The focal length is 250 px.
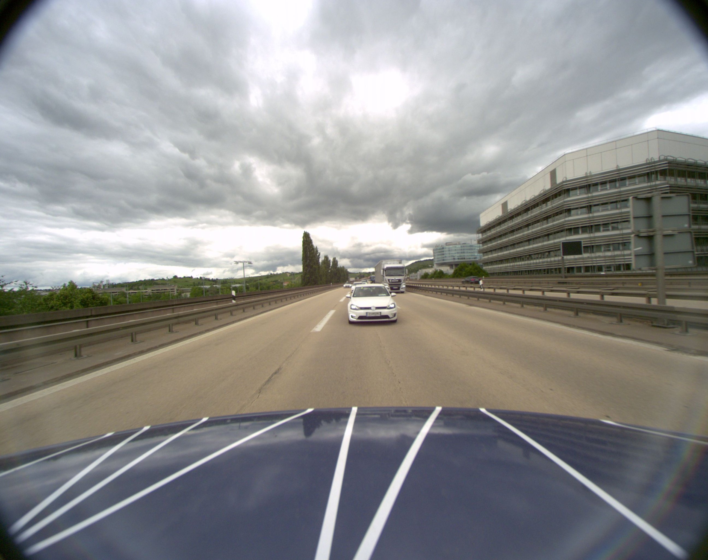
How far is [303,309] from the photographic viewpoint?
50.0ft

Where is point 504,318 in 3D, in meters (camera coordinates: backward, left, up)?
(-9.50, -5.71, -1.37)

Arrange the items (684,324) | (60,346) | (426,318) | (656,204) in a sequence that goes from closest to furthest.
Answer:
(60,346)
(684,324)
(656,204)
(426,318)

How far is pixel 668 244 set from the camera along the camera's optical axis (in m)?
6.23

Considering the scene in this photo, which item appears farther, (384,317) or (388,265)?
(388,265)

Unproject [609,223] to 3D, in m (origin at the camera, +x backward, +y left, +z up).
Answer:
(-51.13, -52.20, 12.20)

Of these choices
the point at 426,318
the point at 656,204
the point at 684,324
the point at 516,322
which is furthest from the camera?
the point at 426,318

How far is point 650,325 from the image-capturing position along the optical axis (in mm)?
6540

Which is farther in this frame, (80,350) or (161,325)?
(161,325)

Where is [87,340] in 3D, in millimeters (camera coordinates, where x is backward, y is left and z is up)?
(-5273, 5682, -1215)

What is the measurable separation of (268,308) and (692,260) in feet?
56.5

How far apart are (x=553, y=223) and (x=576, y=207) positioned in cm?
624

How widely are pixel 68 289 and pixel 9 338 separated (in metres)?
41.2

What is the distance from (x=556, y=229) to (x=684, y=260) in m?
65.3

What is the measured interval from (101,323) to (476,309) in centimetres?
1426

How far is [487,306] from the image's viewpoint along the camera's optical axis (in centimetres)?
1273

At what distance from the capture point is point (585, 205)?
171 feet

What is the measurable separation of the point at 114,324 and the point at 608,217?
246ft

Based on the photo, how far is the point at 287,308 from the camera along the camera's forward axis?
16438 millimetres

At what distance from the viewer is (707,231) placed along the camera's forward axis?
5102 cm

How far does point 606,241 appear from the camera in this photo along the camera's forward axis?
50.5 metres

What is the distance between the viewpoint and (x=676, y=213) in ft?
20.5

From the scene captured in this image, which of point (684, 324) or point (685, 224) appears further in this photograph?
point (685, 224)
